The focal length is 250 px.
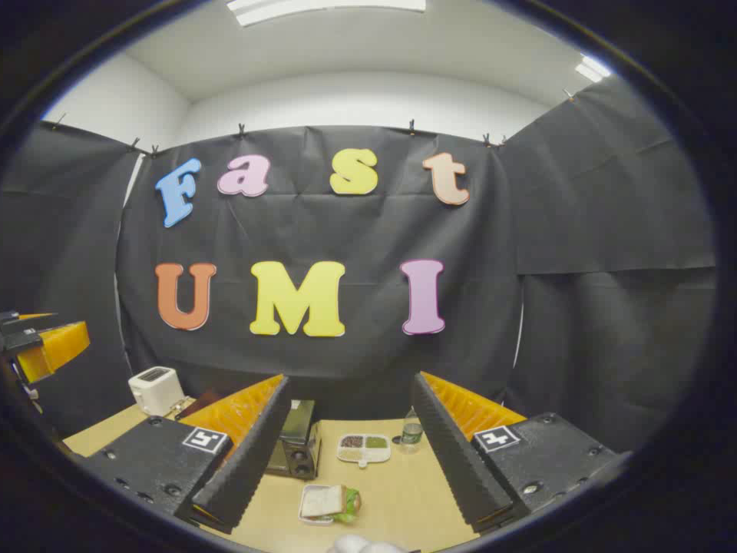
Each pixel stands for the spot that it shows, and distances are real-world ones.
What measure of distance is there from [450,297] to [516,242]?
1.302 feet

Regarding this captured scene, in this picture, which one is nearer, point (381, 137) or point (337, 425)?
point (337, 425)

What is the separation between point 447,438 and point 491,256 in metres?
0.938

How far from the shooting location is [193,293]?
78.4 cm

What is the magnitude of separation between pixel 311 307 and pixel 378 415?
54.9 cm

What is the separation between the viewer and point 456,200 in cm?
89.7

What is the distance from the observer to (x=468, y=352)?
0.863 metres

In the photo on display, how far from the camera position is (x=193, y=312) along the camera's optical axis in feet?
2.549

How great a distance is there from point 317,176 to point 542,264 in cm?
92.8

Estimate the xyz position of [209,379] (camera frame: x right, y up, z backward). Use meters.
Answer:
(-0.628, -0.469, -0.758)

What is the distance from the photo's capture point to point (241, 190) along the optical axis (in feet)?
2.723

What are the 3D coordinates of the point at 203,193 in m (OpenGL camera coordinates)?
(-0.685, 0.403, -0.811)

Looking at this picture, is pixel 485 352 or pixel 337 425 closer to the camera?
pixel 337 425

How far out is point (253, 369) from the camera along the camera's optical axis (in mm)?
792

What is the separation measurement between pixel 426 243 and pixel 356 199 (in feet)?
1.053

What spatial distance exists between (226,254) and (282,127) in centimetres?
72.1

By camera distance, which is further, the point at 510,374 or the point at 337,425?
the point at 510,374

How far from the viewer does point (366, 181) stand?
2.933 ft

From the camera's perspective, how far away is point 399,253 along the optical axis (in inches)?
34.85

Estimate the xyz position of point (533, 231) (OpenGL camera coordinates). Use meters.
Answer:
(0.636, 0.196, -0.777)

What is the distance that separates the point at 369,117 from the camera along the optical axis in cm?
94.2
